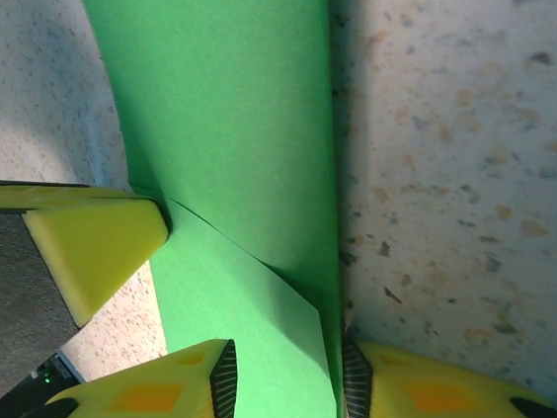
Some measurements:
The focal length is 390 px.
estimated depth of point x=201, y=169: 10.8 centimeters.
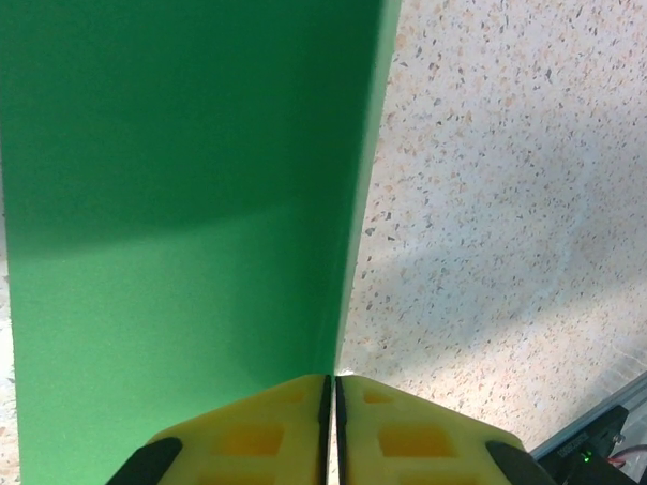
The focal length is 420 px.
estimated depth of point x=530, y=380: 29.4 centimeters.
